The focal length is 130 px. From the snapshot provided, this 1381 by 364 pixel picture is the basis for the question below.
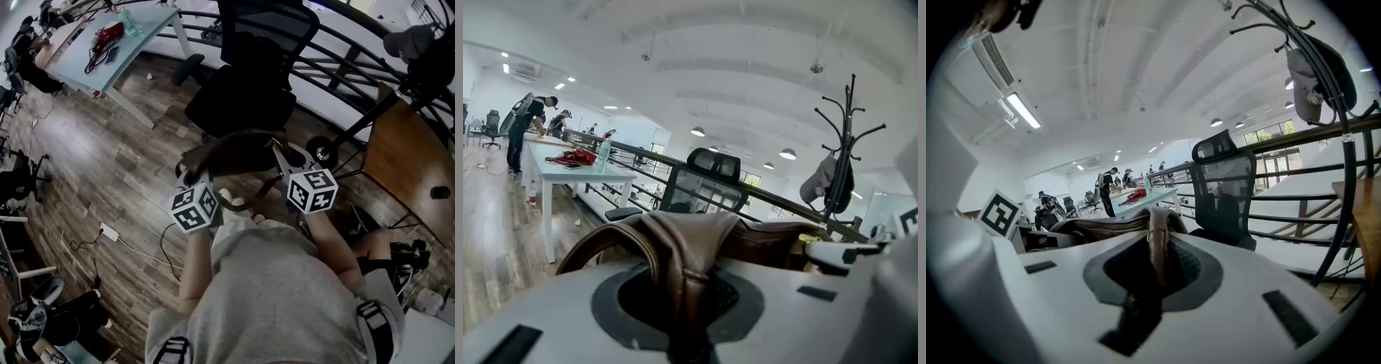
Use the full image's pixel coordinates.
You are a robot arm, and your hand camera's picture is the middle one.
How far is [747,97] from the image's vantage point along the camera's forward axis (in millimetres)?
3419

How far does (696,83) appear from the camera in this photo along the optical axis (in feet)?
11.333

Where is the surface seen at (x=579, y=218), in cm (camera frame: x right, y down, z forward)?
(-132.8, 45.8, 126.9)

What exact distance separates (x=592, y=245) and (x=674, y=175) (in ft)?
2.800

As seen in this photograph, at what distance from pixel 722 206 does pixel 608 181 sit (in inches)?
33.51

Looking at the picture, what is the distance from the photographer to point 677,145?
5.645m

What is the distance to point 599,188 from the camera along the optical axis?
1.783 m

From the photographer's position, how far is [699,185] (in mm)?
867

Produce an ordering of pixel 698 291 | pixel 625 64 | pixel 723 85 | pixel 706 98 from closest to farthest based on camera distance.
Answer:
pixel 698 291 → pixel 625 64 → pixel 723 85 → pixel 706 98

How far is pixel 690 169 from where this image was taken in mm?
912

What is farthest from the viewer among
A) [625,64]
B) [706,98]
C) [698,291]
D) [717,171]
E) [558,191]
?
[706,98]

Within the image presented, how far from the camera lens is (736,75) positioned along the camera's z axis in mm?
2847

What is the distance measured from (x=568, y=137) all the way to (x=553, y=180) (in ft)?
9.055

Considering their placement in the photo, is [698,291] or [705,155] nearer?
[698,291]

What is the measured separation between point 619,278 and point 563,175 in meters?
0.884

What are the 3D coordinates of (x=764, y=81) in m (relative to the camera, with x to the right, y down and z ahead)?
(1.867, -2.425, 2.693)

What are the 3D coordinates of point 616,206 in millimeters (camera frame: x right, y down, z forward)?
(-889, 292, 1469)

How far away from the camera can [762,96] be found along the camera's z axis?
3151 millimetres

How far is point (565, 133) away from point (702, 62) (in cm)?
371.0

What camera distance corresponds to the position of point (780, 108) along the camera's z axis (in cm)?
318.9

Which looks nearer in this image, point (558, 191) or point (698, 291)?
point (698, 291)

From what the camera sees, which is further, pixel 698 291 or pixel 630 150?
pixel 630 150

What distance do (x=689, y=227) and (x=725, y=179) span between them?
75.4 centimetres
